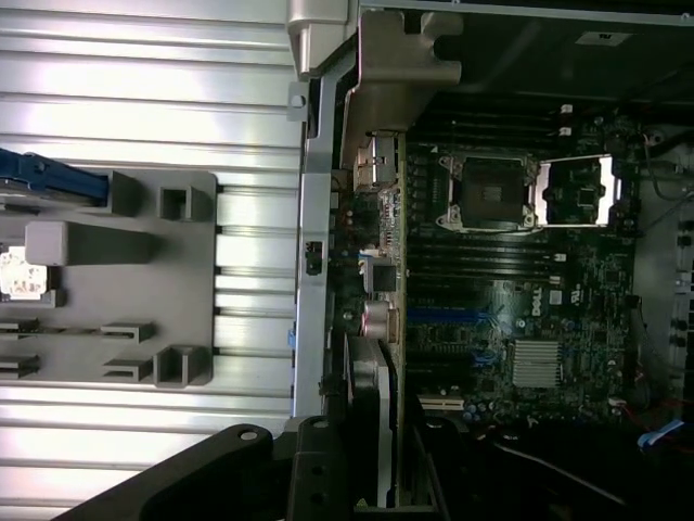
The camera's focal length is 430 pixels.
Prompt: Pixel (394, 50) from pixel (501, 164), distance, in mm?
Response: 324 mm

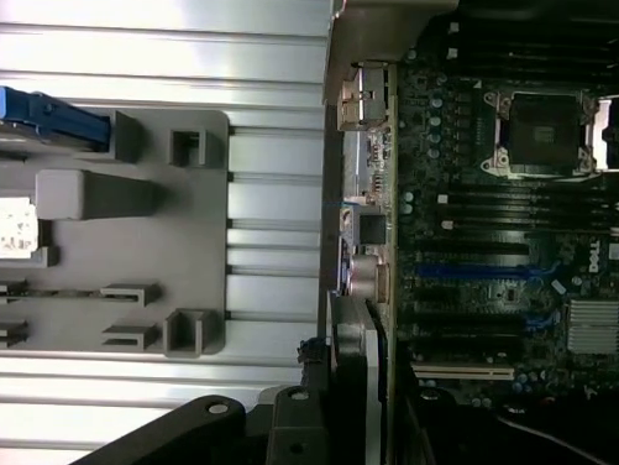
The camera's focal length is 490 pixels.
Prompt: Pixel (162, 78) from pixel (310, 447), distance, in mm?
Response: 390 mm

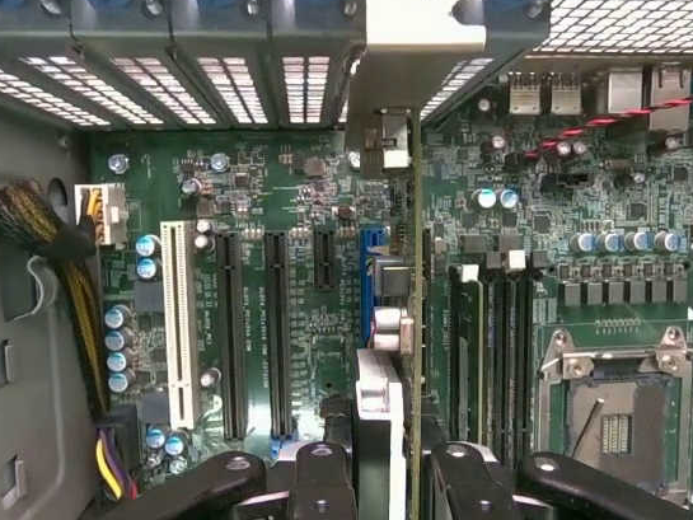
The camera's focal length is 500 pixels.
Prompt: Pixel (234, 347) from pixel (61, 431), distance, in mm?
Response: 72 mm

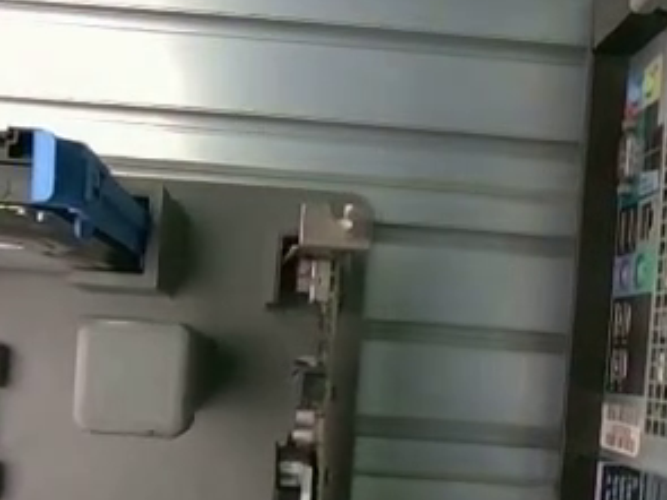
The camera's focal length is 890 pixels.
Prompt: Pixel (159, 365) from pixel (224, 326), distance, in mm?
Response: 141 mm

